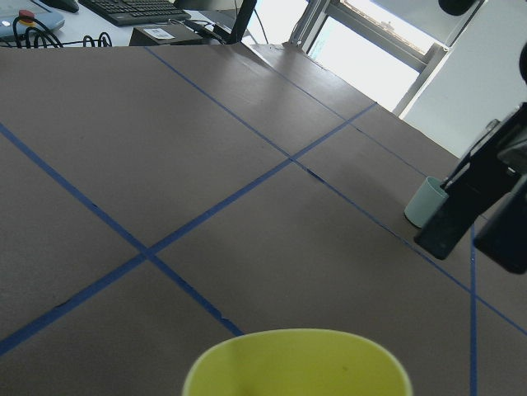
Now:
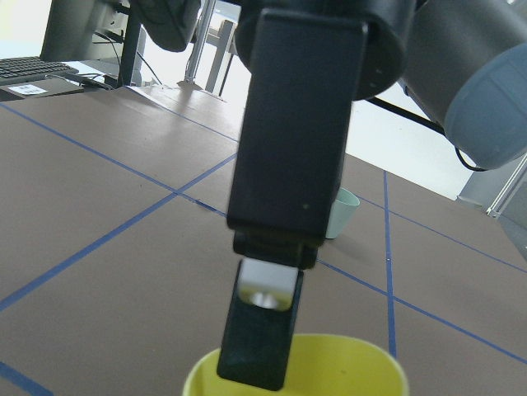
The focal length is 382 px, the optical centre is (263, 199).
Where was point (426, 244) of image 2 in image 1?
hidden
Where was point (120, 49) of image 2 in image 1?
[240, 2]
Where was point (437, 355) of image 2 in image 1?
[512, 356]
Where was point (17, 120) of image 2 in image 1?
[161, 66]
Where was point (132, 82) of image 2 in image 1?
[243, 38]
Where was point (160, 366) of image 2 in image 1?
[293, 310]
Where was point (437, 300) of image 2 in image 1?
[515, 307]
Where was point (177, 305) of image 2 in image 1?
[301, 262]
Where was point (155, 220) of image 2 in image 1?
[277, 182]
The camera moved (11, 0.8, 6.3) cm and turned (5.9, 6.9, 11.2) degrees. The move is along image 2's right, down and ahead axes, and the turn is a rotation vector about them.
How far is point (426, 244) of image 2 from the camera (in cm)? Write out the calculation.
Same point in image 1: hidden, so can't triangulate
Depth by eye ≈ 89.3 cm
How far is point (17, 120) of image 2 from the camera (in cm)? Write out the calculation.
Same point in image 1: (161, 66)
Lens distortion: small
Without the rotation = (161, 66) rotated by (-5.9, -6.9, -11.2) degrees = (93, 131)
Parallax in x = 93 - 17 = 76 px
Pixels from centre = 93 - 263 = -170 px
Depth = (focal length · move right - pixels from centre · move ahead) / parallax = (382 · 11 - (-170) · 6.3) / 76 = (4202 - (-1071)) / 76 = 5273 / 76 = 69.4 cm
